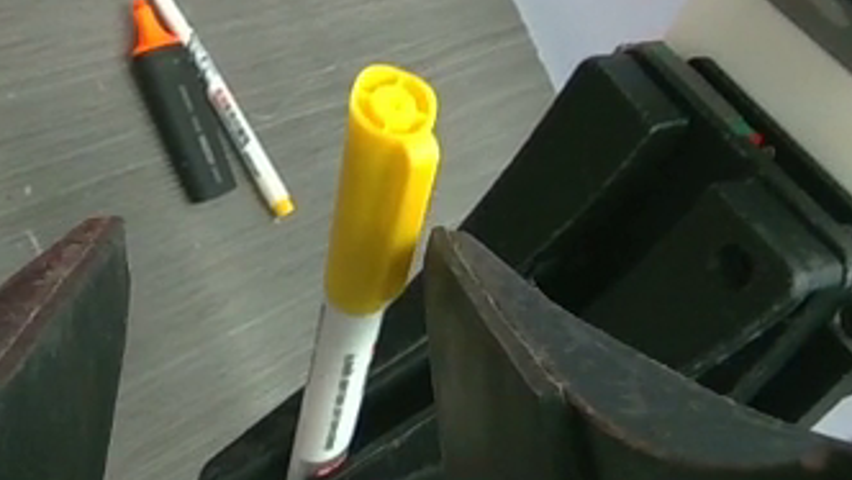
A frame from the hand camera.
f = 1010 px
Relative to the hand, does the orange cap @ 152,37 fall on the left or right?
Left!

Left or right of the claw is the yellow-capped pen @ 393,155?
The answer is right.

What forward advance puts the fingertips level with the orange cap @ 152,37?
Something like 9.6 inches.

